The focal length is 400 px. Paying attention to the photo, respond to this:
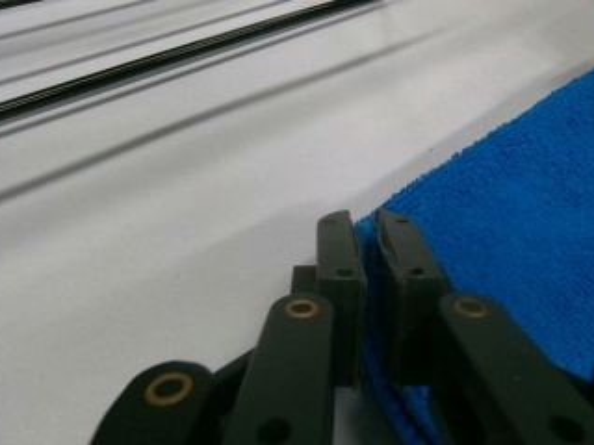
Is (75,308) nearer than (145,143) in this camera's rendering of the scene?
Yes

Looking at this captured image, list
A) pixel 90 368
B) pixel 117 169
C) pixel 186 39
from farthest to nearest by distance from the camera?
pixel 186 39, pixel 117 169, pixel 90 368

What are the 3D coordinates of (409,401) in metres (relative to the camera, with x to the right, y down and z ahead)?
(0.024, 0.038, 0.084)

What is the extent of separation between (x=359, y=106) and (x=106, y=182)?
86 millimetres

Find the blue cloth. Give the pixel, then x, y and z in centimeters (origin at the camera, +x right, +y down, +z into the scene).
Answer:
[578, 230], at (8.2, 0.2, 11.2)

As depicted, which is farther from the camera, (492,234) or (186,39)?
(186,39)

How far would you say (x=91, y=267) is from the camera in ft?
0.36

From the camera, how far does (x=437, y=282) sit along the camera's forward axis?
2.83 inches

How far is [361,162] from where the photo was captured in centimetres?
13.3

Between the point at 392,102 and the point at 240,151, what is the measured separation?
2.33 inches

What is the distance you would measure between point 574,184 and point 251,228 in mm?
102

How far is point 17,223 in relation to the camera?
11.2 centimetres

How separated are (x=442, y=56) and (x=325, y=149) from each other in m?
0.07

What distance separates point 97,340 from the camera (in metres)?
0.10

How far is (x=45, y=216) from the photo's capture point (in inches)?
4.46

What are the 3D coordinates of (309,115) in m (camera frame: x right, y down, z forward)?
(0.004, -0.037, 0.138)

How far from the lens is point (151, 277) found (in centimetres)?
10.9

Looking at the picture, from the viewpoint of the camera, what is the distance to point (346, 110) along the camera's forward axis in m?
0.14
